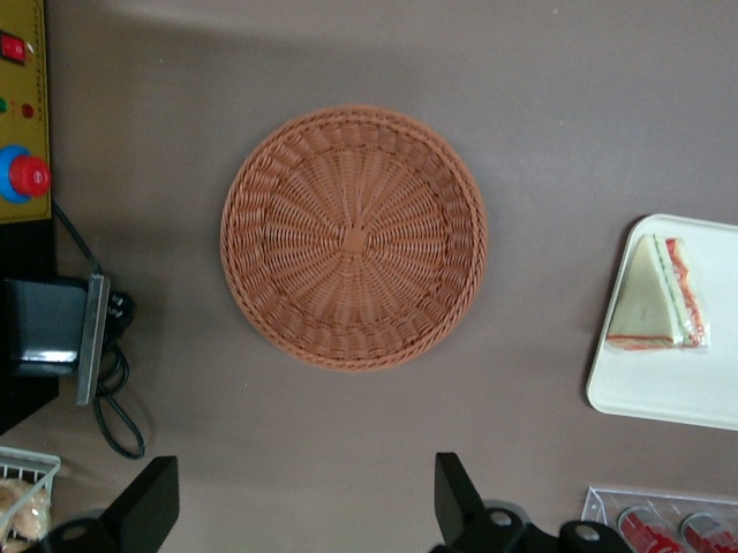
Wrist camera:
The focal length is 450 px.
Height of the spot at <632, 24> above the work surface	0.0 cm.
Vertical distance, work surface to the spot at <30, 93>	3.9 cm.
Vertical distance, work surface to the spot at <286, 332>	4.4 cm.
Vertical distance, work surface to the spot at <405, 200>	1.5 cm.
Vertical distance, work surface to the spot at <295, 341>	4.8 cm.
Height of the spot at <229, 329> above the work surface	0.0 cm.
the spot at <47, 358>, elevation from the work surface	7.2 cm.
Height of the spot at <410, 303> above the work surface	1.7 cm.
